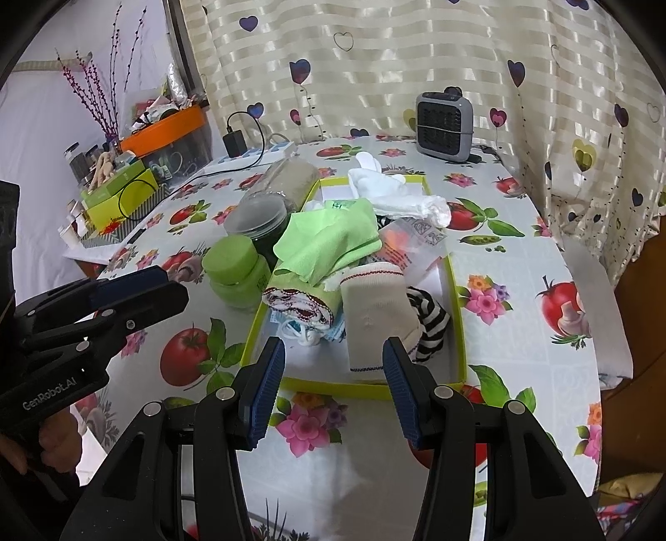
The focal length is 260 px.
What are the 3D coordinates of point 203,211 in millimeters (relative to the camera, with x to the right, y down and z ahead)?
(-241, -128, 431)

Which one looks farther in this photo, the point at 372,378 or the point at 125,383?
the point at 125,383

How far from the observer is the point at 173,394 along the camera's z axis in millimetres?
187

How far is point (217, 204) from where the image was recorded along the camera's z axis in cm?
44.0

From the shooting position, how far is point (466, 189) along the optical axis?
0.338 meters

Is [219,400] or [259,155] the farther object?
[259,155]

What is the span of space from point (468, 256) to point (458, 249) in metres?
0.015

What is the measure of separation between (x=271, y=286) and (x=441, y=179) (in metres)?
0.337

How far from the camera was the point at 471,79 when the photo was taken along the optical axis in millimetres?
374

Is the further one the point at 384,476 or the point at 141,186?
the point at 141,186

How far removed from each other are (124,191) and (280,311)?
62.6 cm

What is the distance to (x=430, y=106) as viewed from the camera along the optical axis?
0.365 meters

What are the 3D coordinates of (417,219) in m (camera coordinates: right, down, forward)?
(0.079, -0.055, 0.221)

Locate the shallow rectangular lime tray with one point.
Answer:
(460,333)

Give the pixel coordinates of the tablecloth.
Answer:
(520, 258)

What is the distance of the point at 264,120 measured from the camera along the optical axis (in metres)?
0.588

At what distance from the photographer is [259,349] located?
0.607 feet

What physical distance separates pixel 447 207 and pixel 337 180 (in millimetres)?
175

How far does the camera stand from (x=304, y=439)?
5.99 inches
